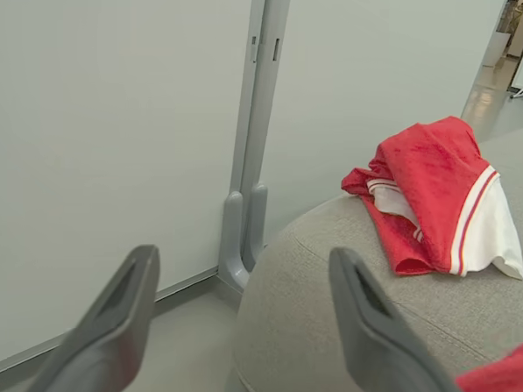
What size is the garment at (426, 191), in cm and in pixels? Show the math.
Real size ≈ 17.1 cm
Opposite edges: (393, 136), (474, 271)
Size in pixels = √((474 − 393)² + (271 − 136)²) = 157 px
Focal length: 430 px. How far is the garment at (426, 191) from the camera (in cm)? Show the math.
Distance from the camera = focal length × real size ÷ size in pixels = 430 × 17.1 ÷ 157 = 46.8 cm
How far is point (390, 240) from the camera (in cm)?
44.1
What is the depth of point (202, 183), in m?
0.718
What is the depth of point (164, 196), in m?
0.670
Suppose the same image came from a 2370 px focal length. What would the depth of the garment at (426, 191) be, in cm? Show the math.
Distance from the camera = focal length × real size ÷ size in pixels = 2370 × 17.1 ÷ 157 = 258.1 cm
